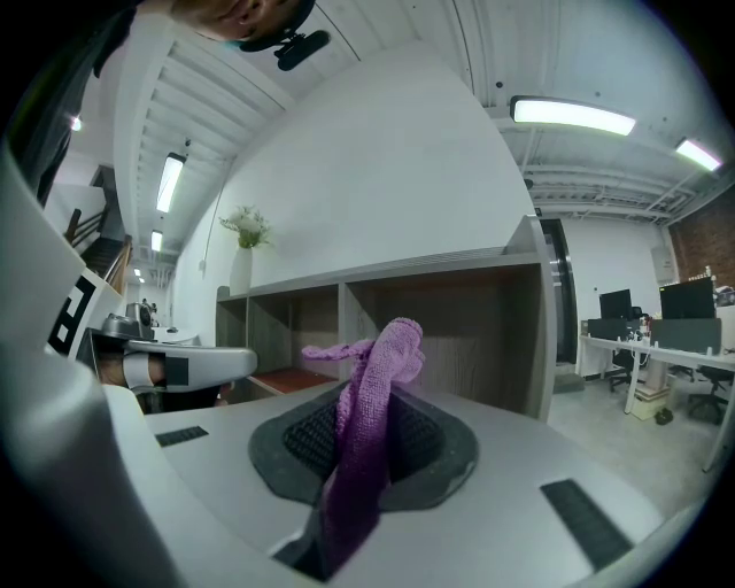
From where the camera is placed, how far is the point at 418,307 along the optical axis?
319 mm

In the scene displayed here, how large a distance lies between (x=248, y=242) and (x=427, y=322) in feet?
1.990

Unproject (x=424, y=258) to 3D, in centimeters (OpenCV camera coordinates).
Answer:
(10.7, -6.8, 31.9)

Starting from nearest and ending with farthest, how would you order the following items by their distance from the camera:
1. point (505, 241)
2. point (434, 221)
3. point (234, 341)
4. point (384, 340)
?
1. point (384, 340)
2. point (505, 241)
3. point (434, 221)
4. point (234, 341)

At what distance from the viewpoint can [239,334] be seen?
22.87 inches

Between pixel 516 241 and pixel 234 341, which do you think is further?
pixel 234 341

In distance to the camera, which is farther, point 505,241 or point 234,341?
point 234,341

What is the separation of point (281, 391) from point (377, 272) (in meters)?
0.307

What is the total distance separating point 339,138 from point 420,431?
770mm

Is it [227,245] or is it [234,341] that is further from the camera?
[227,245]

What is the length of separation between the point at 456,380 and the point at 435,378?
3.8cm

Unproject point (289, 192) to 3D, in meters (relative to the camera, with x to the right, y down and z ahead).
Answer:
(-0.303, -0.395, 0.582)

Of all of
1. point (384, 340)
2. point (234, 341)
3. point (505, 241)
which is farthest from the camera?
point (234, 341)

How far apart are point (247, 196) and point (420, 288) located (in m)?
1.090

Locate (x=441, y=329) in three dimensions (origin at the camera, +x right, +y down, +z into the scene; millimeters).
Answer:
(133, 63, 297)

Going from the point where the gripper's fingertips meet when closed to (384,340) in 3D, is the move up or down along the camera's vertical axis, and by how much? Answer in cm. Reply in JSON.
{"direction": "up", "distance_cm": 2.7}

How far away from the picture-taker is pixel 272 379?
0.360m

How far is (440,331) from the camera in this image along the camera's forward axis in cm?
29.8

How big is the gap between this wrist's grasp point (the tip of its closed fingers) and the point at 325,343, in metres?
0.338

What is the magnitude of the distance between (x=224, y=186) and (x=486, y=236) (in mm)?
2025

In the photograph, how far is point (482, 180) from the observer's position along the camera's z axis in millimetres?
285

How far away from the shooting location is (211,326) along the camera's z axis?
0.876m

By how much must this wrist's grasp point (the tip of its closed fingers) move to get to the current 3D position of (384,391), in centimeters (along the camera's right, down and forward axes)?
(1.5, -0.4, -2.6)

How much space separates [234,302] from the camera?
48.7cm

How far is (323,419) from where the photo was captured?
75 millimetres

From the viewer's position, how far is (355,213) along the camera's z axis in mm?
420

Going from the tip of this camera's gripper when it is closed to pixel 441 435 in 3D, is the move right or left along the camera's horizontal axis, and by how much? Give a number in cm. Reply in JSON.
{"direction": "right", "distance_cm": 3.4}
